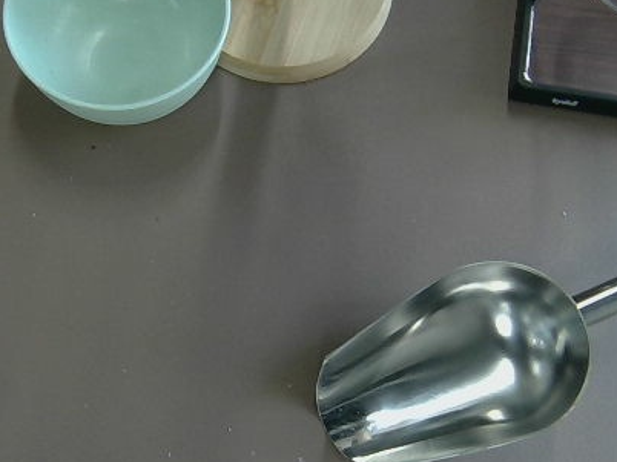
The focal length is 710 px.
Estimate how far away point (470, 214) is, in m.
0.446
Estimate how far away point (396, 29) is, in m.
0.480
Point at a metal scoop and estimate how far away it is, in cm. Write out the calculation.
Position in the image: (475, 364)
Endpoints: (505, 263), (546, 425)
Size in pixels = sqrt((546 - 505)**2 + (425 - 263)**2) = 167 px
Actual size ~ 9.0 cm
Depth = focal length * actual size / size in pixels = 710 * 9.0 / 167 = 38.3 cm
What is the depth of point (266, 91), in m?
0.469
